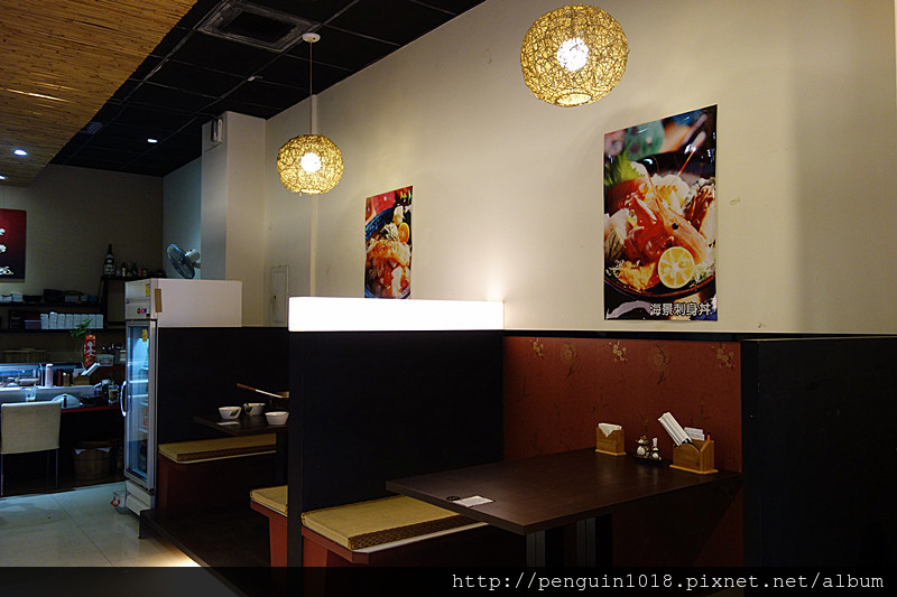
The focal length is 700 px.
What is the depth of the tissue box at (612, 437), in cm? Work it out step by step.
Endpoints: (610, 423), (610, 454)
Actual size ≈ 14.4 cm
Size in pixels = 454 - 423 = 31 px
Distance = focal length × actual size / size in pixels = 700 × 14.4 / 31 = 325.2 cm
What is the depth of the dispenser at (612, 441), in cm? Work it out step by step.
Endpoints: (610, 423), (610, 454)
Actual size ≈ 14.4 cm
Size in pixels = 454 - 423 = 31 px
Distance = focal length × actual size / size in pixels = 700 × 14.4 / 31 = 325.2 cm
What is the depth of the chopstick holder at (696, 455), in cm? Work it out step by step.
Endpoints: (672, 457), (715, 457)
Actual size ≈ 17.5 cm
Size in pixels = 715 - 672 = 43 px
Distance = focal length × actual size / size in pixels = 700 × 17.5 / 43 = 284.9 cm
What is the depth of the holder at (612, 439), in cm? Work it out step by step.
Endpoints: (610, 423), (610, 454)
Actual size ≈ 14.4 cm
Size in pixels = 454 - 423 = 31 px
Distance = focal length × actual size / size in pixels = 700 × 14.4 / 31 = 325.2 cm
